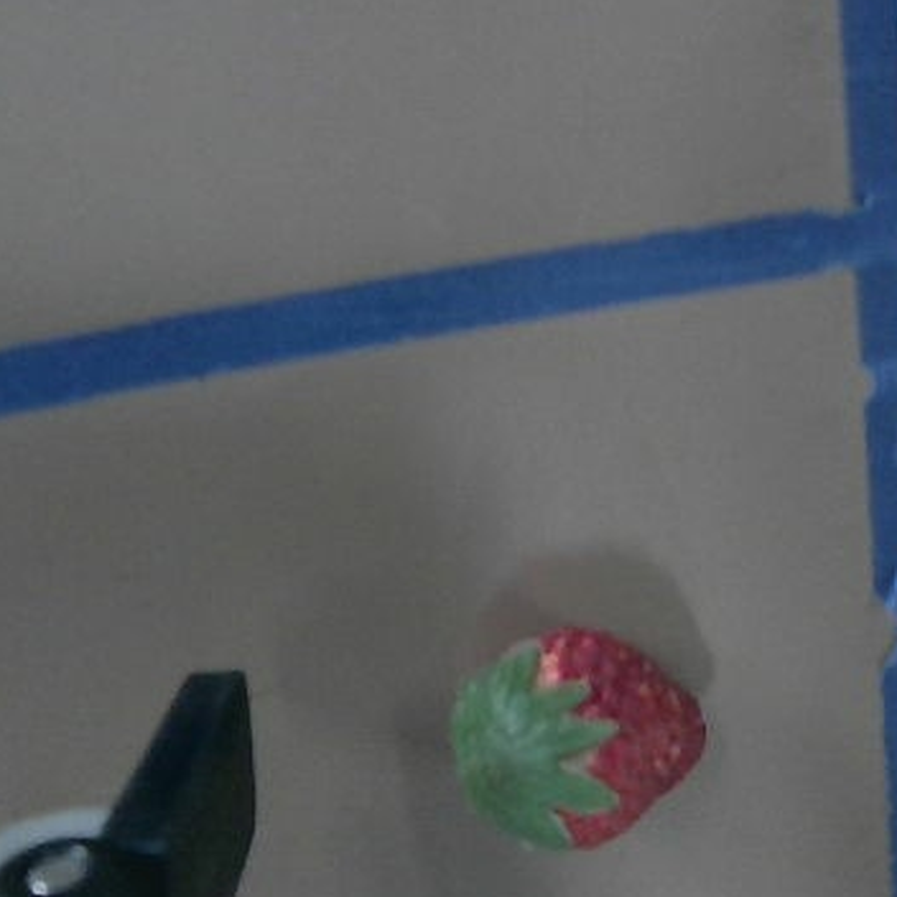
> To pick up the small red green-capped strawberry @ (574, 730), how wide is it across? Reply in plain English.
Around 3.4 cm, I'd say.
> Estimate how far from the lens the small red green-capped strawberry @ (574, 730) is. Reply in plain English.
Maybe 17.6 cm.
